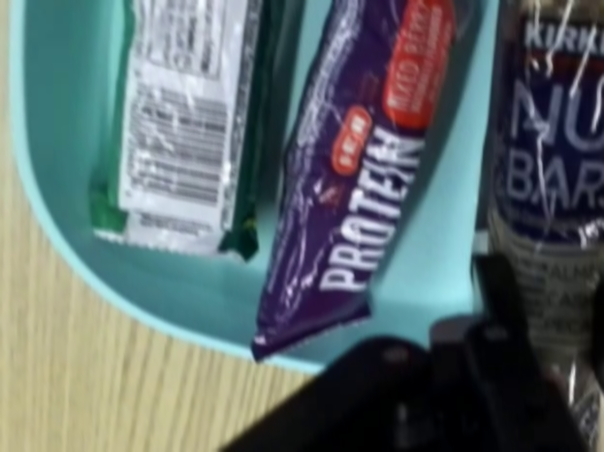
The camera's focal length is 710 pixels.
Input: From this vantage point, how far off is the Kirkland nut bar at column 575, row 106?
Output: 12.6 cm
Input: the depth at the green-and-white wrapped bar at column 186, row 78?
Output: 19.0 cm
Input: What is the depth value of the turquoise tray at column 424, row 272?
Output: 24.4 cm
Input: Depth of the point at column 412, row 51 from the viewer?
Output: 16.9 cm
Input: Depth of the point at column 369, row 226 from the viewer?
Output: 20.0 cm
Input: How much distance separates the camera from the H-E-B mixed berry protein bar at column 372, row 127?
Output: 18.0 cm
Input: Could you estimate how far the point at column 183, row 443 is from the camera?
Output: 29.2 cm
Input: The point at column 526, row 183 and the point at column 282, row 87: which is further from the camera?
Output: the point at column 282, row 87
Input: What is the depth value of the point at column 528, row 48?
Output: 12.7 cm
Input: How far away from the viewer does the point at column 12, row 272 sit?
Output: 26.6 cm
